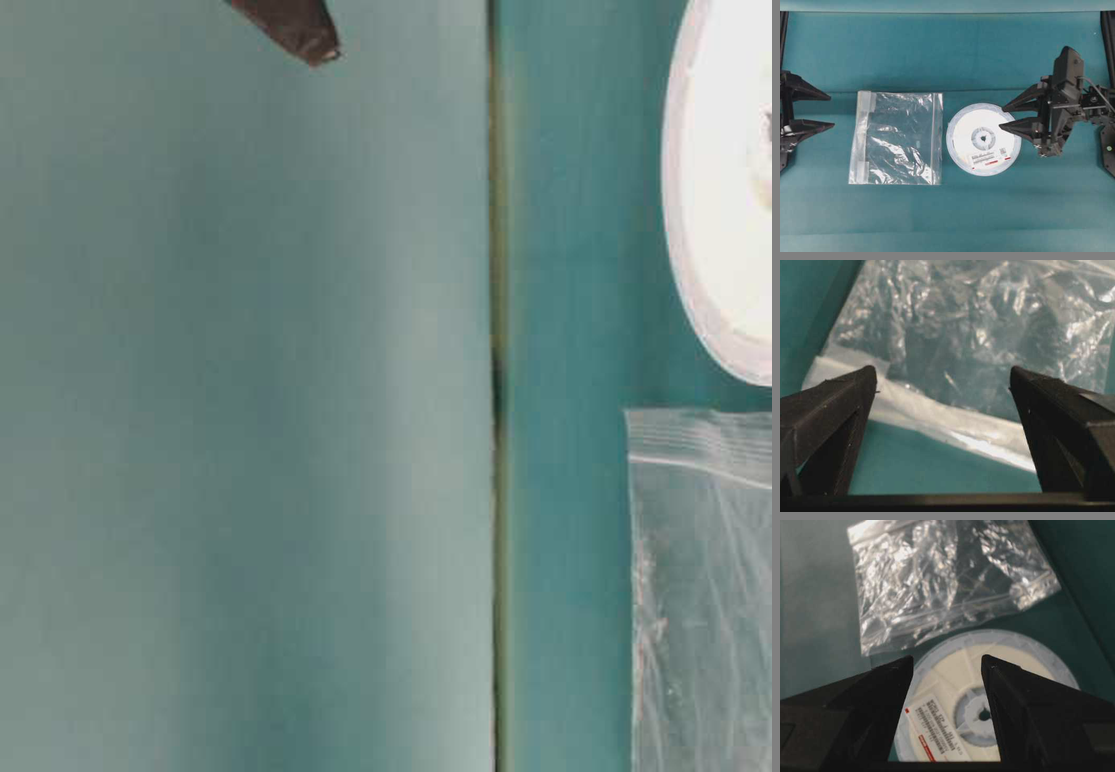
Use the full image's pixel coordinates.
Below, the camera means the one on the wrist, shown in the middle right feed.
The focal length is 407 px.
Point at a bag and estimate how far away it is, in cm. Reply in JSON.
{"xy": [979, 312], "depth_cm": 37.0}
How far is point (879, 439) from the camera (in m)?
0.320
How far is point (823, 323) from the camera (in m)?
0.353
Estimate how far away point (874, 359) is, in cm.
34.1
